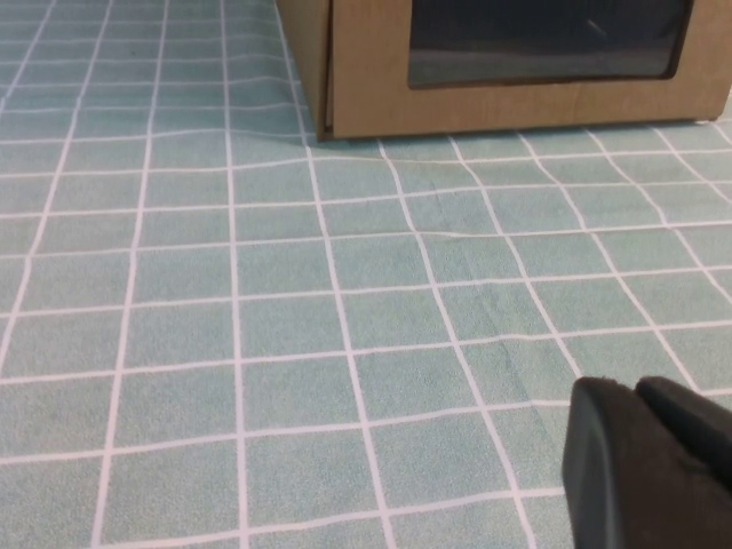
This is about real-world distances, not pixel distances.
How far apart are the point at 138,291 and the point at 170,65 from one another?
25.0cm

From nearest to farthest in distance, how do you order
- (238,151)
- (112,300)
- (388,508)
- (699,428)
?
(699,428) < (388,508) < (112,300) < (238,151)

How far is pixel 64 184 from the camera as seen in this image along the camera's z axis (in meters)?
0.383

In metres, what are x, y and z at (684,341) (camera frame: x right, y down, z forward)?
(0.147, 0.026, 0.315)

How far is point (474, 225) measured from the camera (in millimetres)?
376

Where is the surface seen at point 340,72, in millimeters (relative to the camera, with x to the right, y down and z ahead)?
(-11, -122, 400)

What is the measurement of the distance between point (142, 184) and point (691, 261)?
296 millimetres

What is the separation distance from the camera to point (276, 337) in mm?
302

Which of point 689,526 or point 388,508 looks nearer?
point 689,526

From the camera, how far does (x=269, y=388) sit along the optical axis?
280 mm

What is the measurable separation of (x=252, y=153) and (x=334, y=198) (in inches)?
2.63

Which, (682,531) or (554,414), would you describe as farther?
(554,414)

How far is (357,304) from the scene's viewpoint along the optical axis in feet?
1.053

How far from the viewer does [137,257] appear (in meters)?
0.338

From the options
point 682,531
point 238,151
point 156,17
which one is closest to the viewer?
point 682,531

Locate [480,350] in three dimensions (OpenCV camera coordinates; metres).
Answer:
(0.053, 0.029, 0.303)

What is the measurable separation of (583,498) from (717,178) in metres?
0.383

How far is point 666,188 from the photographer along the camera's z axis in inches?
16.26

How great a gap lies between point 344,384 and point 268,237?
0.106 meters

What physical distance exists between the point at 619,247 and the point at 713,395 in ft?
0.329

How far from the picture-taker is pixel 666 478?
8.4cm

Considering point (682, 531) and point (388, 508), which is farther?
point (388, 508)

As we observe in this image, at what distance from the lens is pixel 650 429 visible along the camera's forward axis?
0.316ft
